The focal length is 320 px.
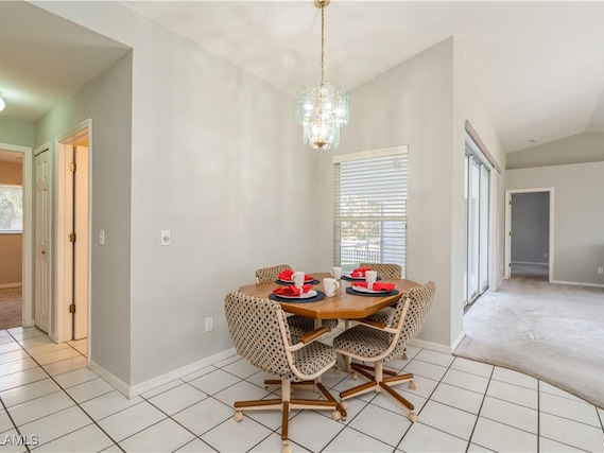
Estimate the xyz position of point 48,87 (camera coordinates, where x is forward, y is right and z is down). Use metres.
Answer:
(2.86, -2.28, -1.25)

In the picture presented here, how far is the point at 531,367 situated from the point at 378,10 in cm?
326

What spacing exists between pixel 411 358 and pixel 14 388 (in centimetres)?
324

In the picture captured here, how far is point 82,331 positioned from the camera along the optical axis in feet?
11.4

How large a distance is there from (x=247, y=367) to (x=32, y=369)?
1825mm

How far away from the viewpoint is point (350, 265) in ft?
12.9

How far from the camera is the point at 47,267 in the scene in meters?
3.50

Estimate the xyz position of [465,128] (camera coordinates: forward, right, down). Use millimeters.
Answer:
(3545, 1840, -1099)

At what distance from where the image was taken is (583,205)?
21.4ft

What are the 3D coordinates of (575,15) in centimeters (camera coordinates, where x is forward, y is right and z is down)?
(279, 244, -188)

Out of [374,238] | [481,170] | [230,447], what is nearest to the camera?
[230,447]

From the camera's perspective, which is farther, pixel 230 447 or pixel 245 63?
pixel 245 63

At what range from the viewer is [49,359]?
2.93m

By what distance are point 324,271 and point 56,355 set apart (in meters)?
2.89

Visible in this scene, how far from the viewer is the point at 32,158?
3.85 m

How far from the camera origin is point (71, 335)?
341 centimetres

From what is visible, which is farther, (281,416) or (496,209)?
(496,209)

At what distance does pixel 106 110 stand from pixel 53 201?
1.51 m

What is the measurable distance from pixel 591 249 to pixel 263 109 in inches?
285

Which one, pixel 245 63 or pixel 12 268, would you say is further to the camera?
pixel 12 268

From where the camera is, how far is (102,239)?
8.48 ft

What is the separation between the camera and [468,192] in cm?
448

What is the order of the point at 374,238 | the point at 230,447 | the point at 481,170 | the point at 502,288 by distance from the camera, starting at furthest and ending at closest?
1. the point at 502,288
2. the point at 481,170
3. the point at 374,238
4. the point at 230,447
